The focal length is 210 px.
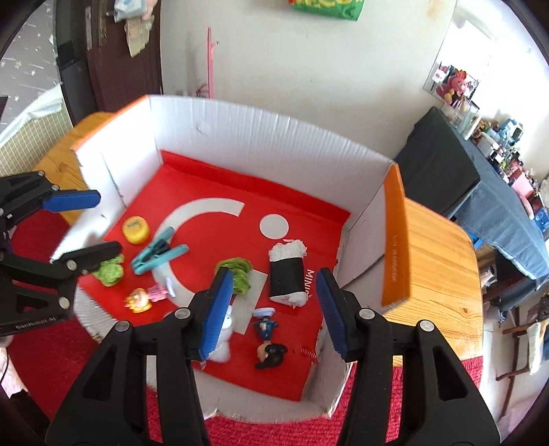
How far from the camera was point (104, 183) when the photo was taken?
176 mm

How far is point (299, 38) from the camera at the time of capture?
0.811 metres

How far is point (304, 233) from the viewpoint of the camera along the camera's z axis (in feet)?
0.769

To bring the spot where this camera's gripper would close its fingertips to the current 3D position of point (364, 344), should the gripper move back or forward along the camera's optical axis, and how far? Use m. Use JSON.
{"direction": "back", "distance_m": 0.067}

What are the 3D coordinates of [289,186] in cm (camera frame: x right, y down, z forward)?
(1.8, -3.6, 23.4)

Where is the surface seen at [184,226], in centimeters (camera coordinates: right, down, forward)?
(-9.7, 0.9, 21.9)

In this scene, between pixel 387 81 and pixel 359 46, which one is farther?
pixel 387 81

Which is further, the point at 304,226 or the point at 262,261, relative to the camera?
the point at 304,226

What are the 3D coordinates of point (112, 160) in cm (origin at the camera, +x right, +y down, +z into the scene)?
(-17.3, -6.3, 17.4)

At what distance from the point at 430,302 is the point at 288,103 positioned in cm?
125.3

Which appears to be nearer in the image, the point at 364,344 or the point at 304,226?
the point at 364,344

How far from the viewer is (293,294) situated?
173 mm

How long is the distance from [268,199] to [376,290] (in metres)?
0.162

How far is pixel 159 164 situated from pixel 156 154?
1.8 centimetres

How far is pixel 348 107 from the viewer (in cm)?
103.9

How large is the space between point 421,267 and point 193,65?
5.315ft

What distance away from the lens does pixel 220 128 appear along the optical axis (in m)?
0.205

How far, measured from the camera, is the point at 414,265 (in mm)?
241

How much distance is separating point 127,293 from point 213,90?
1454 millimetres

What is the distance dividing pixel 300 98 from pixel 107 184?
1193 millimetres

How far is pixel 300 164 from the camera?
20.8 cm

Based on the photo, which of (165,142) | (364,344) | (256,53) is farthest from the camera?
(256,53)

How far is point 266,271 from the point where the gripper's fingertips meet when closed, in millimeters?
78

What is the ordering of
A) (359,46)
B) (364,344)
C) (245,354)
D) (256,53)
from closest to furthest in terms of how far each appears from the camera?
(364,344), (245,354), (359,46), (256,53)

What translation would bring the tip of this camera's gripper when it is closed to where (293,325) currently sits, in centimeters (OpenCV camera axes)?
(1.8, 6.0, 4.5)

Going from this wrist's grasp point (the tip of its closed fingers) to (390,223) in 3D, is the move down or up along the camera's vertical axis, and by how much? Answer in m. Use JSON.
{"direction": "up", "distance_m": 0.033}

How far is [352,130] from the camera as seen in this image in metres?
1.139
